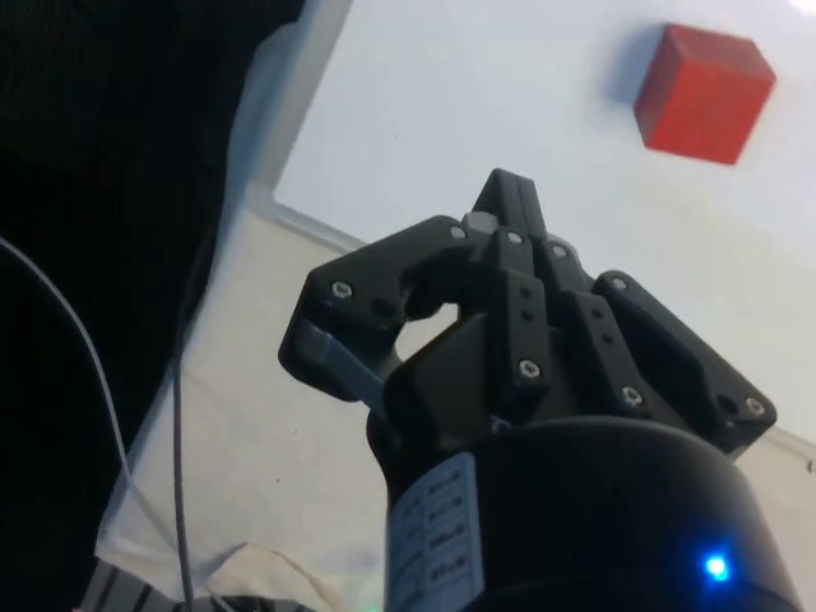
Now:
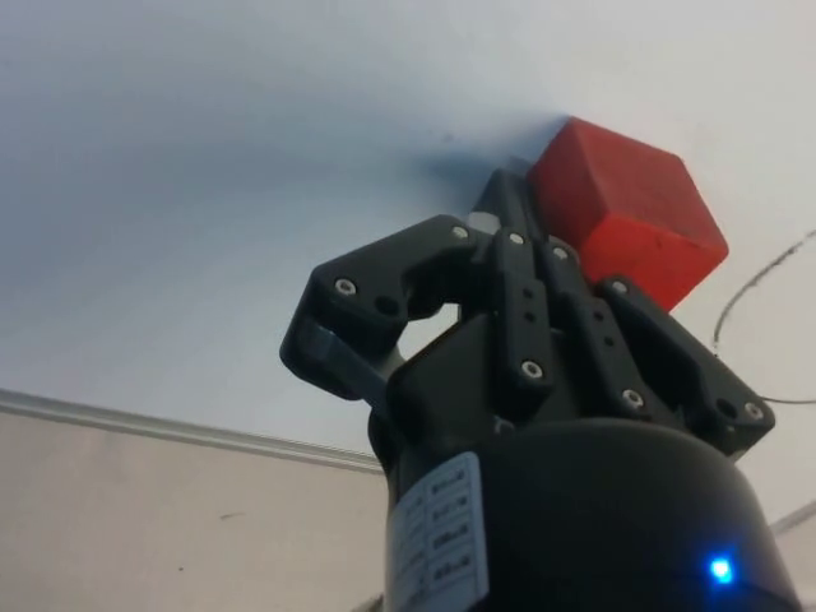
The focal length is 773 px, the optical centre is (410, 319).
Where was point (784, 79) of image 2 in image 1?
out of view
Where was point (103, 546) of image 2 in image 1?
hidden
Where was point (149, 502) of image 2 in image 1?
hidden
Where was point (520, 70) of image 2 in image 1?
[780, 16]
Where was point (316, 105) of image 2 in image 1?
[646, 30]
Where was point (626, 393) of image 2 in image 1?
on the gripper
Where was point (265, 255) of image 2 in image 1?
[582, 140]
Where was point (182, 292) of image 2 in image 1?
[520, 165]
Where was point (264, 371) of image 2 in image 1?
hidden
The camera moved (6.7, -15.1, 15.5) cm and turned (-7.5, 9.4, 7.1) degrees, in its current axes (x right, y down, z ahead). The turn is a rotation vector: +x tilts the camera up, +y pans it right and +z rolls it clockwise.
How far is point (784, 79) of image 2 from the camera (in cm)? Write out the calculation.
Match in image 1: out of view, so can't triangulate
Depth by eye ≈ 27.0 cm
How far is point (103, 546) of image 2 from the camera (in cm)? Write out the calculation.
Match in image 1: hidden, so can't triangulate
Depth by eye ≈ 47.0 cm
